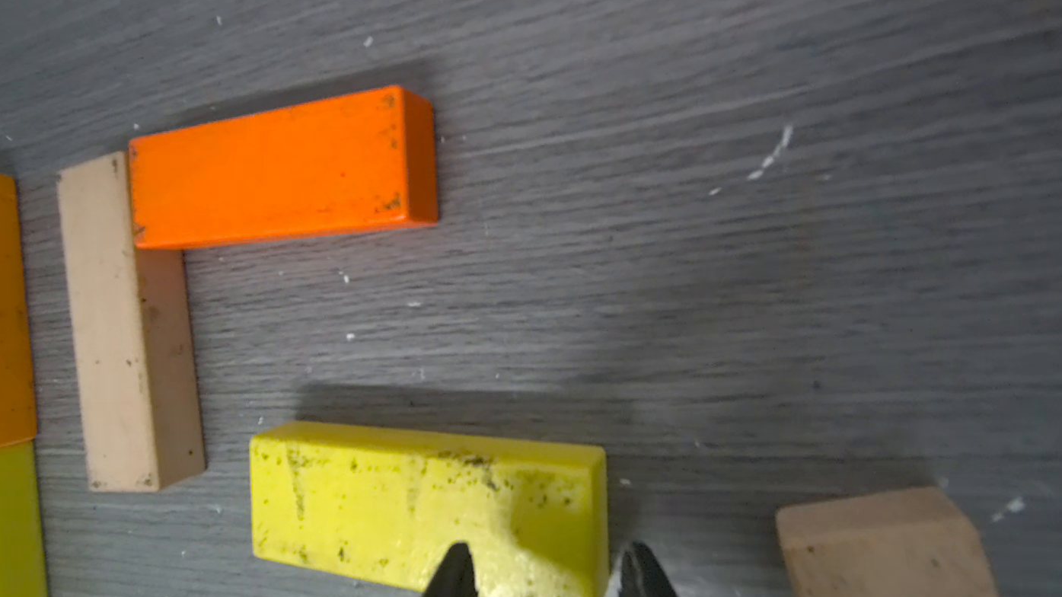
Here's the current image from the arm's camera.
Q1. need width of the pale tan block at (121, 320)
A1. 0.033 meters.

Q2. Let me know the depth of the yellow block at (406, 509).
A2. 0.112 meters.

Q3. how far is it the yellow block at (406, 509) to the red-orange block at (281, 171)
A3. 0.081 meters.

